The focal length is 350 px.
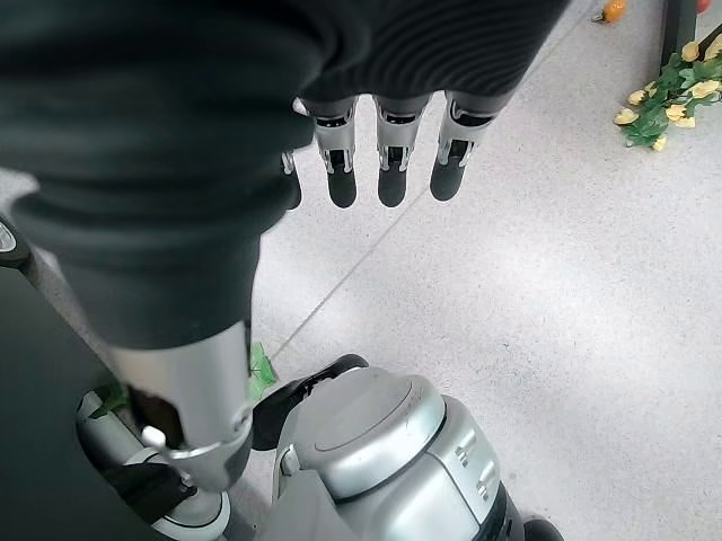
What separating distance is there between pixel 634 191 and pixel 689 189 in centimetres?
7.7

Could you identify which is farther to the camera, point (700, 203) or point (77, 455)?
point (700, 203)

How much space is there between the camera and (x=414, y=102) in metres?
0.12

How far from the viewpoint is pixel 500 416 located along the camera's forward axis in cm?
46.7

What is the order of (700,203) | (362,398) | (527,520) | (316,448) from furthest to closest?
(700,203), (527,520), (362,398), (316,448)

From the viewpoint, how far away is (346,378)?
257 mm

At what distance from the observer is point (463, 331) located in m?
0.48

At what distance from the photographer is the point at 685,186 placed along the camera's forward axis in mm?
494

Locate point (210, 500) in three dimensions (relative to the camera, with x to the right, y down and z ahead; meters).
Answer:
(-0.144, 0.229, 0.384)

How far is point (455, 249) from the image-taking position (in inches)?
19.73

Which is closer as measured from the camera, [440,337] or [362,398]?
[362,398]

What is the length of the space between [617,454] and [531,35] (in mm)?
558

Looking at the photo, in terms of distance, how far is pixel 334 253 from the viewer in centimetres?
51.1

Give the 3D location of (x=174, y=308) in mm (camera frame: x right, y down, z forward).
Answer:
(-30, 3, 62)

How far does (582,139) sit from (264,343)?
539 millimetres

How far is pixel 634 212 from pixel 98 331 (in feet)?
2.06

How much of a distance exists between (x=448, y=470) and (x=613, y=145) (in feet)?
1.85

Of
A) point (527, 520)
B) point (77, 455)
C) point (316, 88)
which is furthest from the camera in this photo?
point (527, 520)

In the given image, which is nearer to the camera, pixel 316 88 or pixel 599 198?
pixel 316 88

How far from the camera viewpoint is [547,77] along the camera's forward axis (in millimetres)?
528

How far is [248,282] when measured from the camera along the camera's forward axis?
7.0cm

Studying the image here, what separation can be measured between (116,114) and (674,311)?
636mm

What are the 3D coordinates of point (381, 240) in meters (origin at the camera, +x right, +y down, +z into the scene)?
(0.054, -0.069, 0.510)
